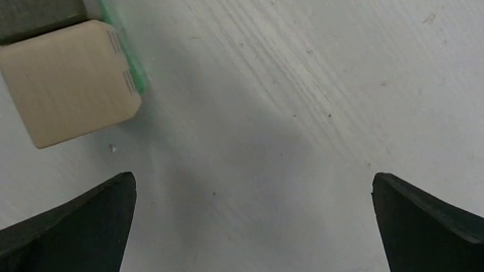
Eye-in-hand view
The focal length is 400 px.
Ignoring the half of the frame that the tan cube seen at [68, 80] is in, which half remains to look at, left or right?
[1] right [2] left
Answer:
1
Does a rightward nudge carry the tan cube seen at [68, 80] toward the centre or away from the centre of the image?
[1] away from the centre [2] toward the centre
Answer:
2
